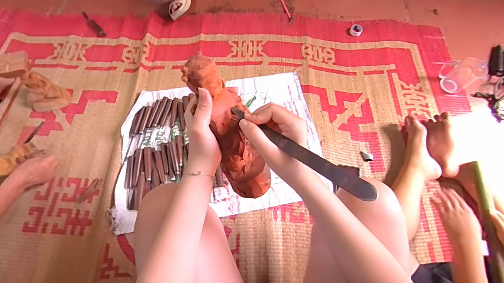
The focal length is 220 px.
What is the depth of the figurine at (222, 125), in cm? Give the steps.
Opposite edges: (197, 52), (259, 196)
Real span ~ 24.5 cm
Apparent span = sqrt((259 - 197)**2 + (196 - 52)**2) = 157 px
Distance = focal length * real span / apparent span = 220 * 24.5 / 157 = 34.3 cm
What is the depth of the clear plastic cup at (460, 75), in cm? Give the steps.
Opposite edges: (439, 81), (487, 68)
Real span ~ 18.1 cm
Apparent span = sqrt((487 - 439)**2 + (81 - 68)**2) = 50 px
Distance = focal length * real span / apparent span = 220 * 18.1 / 50 = 79.6 cm
